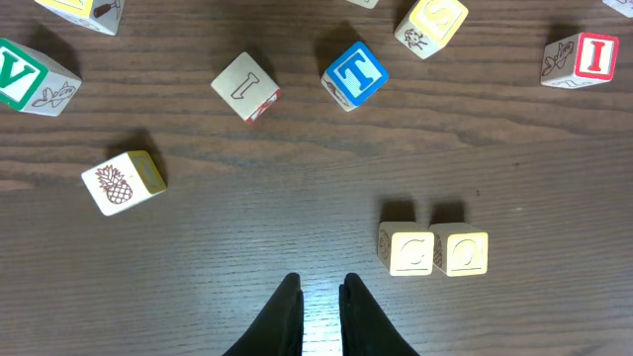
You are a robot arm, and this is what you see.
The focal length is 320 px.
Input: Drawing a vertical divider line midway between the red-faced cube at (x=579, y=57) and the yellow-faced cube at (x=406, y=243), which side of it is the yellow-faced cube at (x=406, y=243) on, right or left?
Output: left
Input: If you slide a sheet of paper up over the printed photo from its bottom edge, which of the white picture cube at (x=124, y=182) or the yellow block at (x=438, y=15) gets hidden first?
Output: the white picture cube
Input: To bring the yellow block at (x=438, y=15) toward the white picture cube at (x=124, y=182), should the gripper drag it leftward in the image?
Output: yes
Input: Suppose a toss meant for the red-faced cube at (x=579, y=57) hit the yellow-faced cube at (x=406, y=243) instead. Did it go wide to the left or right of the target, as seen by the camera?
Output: left
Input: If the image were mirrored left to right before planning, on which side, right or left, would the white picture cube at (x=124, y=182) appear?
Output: right
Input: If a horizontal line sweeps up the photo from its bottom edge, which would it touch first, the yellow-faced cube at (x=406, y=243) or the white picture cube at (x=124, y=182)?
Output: the yellow-faced cube
